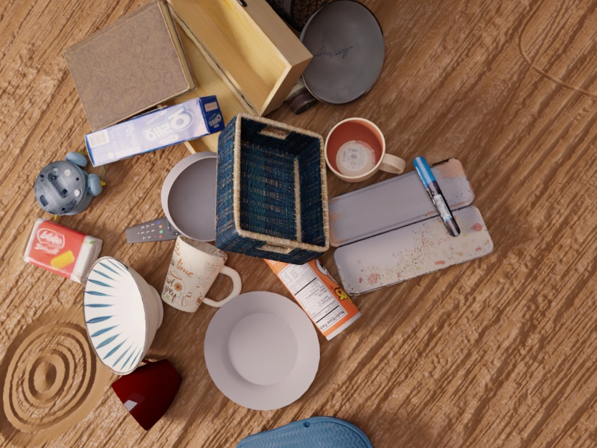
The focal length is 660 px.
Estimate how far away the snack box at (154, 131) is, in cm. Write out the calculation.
Endpoints: (88, 152), (221, 111)
Actual size ≈ 21.4 cm
Size in the image = √((221 - 88)² + (152 - 111)²) = 139 px
Distance from the camera = focal length · actual size / size in the image = 660 · 21.4 / 139 = 101.6 cm
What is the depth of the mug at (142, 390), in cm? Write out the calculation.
Endpoints: (127, 409), (176, 369)
Actual size ≈ 9.7 cm
Size in the image = √((176 - 127)² + (409 - 369)²) = 63 px
Distance from the camera = focal length · actual size / size in the image = 660 · 9.7 / 63 = 101.6 cm
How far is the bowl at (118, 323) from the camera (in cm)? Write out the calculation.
Endpoints: (118, 259), (118, 375)
Actual size ≈ 17.5 cm
Size in the image = 375 - 259 = 116 px
Distance from the camera = focal length · actual size / size in the image = 660 · 17.5 / 116 = 99.6 cm
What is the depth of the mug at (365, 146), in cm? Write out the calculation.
Endpoints: (326, 162), (405, 162)
Actual size ≈ 11.4 cm
Size in the image = 405 - 326 = 79 px
Distance from the camera = focal length · actual size / size in the image = 660 · 11.4 / 79 = 95.2 cm
